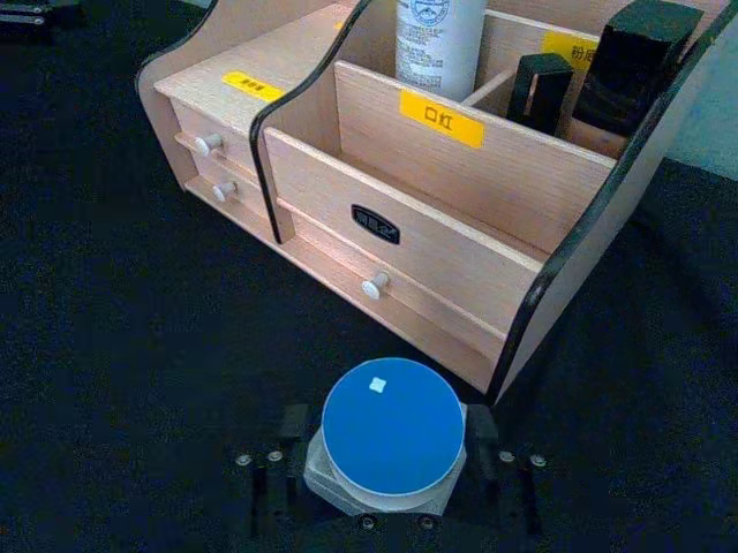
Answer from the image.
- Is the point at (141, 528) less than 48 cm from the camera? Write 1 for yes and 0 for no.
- 1
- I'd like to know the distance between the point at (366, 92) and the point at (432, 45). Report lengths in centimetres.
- 4.5 cm.
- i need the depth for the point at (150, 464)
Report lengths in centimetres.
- 21.8 cm.
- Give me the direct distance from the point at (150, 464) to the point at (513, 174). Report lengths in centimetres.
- 22.5 cm.
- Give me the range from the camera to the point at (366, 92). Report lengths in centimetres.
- 25.1 cm.
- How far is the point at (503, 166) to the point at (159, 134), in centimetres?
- 23.4 cm.
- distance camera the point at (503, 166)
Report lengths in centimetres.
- 22.0 cm.
